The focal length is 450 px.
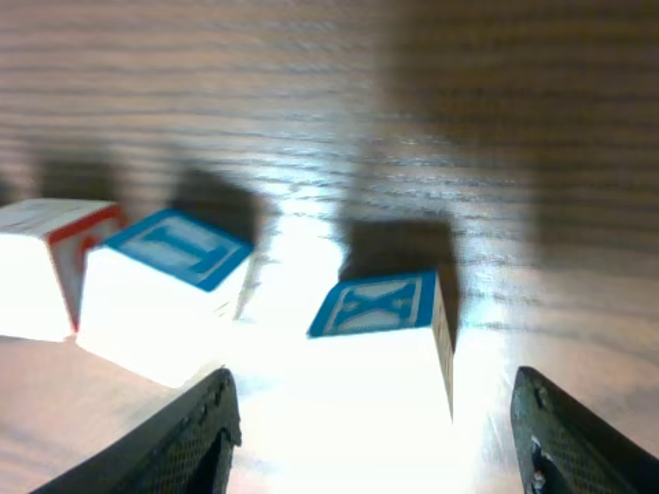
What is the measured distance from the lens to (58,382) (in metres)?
0.182

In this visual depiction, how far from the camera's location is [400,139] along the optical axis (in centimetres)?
10.9

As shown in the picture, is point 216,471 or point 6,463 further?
point 6,463

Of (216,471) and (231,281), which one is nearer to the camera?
(216,471)

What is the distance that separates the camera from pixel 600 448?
6.2 centimetres

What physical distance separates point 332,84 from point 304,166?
2.2 cm

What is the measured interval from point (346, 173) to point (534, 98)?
4.8cm

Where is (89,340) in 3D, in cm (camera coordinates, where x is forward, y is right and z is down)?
(12.3, -6.3, 2.5)

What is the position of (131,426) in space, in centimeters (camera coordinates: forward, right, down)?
(18.1, -7.7, 7.0)

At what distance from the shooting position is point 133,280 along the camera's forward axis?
0.363 feet

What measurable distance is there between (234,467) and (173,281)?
0.331 ft

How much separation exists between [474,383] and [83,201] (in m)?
0.130

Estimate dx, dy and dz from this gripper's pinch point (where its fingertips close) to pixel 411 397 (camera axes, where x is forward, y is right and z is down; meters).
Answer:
(0.008, 0.011, 0.001)

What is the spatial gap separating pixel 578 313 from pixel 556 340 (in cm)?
1.0

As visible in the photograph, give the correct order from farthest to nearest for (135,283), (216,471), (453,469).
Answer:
(453,469) → (135,283) → (216,471)

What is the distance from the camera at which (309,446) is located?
0.524ft

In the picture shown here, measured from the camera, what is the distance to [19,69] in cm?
13.0

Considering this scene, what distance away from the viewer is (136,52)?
0.119 meters

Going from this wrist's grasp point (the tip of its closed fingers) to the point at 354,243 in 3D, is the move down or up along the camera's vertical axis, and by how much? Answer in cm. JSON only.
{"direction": "up", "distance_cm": 3.5}

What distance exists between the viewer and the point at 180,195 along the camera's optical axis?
0.132 metres

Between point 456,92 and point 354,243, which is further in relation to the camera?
point 354,243

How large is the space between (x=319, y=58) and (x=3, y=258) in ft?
0.309

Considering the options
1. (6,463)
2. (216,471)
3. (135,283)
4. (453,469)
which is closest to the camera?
(216,471)

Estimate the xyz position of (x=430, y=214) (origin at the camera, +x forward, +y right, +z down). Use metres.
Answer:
(0.114, 0.026, -0.008)

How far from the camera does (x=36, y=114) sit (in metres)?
0.135

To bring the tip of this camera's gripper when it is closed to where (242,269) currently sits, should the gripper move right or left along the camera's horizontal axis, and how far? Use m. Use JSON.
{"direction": "left", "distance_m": 0.032}

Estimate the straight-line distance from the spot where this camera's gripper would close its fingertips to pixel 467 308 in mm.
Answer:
45
